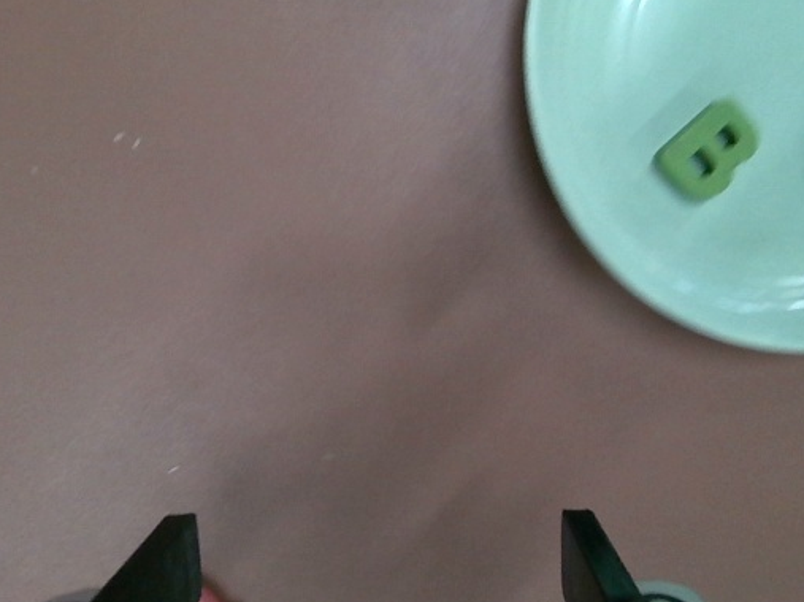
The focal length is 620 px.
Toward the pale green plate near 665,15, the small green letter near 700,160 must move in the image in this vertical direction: up.
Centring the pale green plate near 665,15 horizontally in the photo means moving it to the left.
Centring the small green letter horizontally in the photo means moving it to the left.
